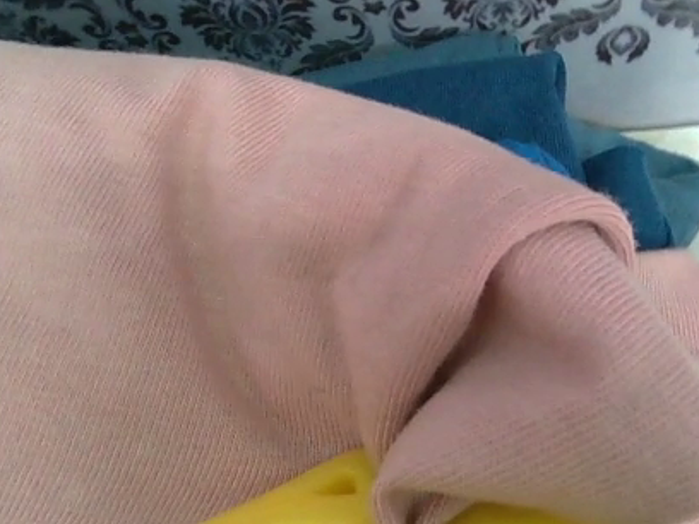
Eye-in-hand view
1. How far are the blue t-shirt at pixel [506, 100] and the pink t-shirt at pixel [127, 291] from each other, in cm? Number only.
7.8
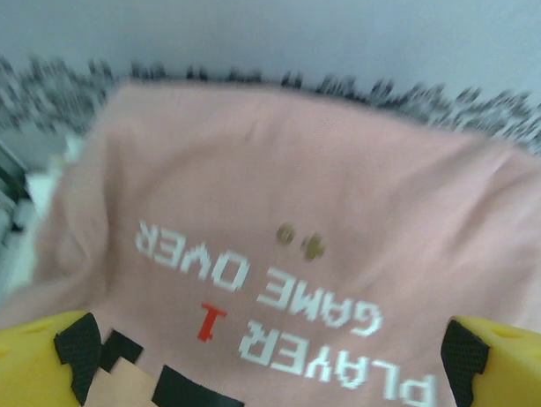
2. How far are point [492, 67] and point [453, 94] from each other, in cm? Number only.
2.7
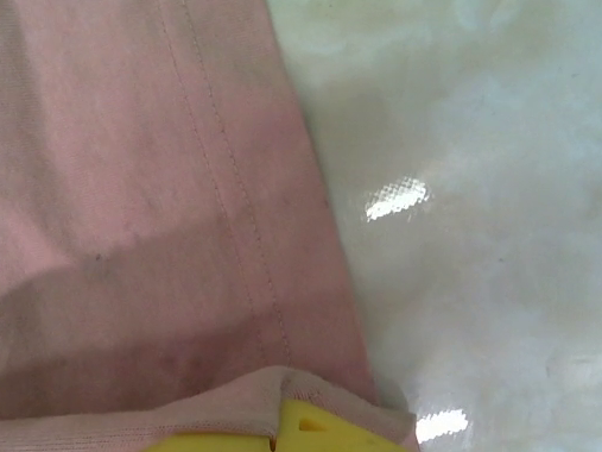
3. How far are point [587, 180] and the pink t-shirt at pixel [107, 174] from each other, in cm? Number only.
11.9
